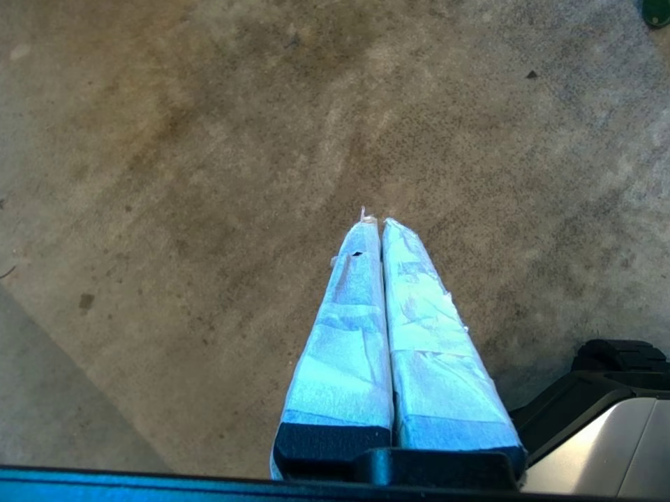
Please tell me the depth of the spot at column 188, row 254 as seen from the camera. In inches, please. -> approximately 23.7in
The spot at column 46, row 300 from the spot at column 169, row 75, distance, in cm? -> approximately 34.5cm
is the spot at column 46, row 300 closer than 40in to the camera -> yes
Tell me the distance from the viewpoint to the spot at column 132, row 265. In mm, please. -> approximately 602mm
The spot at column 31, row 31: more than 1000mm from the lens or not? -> no
